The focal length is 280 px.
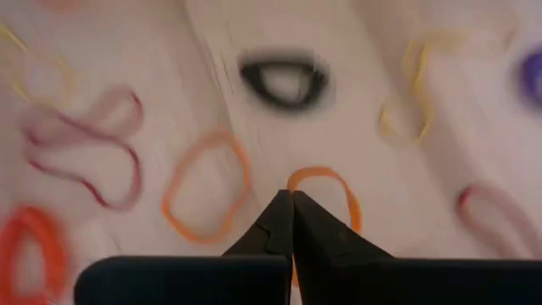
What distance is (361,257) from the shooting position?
5.8 cm

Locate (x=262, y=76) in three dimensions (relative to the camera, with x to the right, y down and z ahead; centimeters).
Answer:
(-0.4, -5.2, 18.4)

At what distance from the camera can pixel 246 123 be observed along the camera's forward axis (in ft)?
0.584

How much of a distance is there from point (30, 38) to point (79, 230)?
0.431 feet

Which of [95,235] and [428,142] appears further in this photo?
[428,142]

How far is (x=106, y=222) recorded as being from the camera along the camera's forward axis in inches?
6.39

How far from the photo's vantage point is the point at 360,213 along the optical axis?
0.171m

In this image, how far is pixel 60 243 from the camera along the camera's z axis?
0.512 ft

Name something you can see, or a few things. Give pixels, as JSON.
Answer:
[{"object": "orange rubber band", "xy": [326, 191]}]

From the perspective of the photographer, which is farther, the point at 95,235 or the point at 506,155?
the point at 506,155

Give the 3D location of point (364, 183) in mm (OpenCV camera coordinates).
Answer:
(61, 19, 175)

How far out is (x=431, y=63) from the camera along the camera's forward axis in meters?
0.193

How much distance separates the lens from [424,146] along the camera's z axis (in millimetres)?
181

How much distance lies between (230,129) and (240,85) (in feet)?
0.100

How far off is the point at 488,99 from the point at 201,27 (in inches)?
8.13

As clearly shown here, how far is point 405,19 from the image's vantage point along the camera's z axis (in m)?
0.199

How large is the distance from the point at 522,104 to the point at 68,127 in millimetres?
306
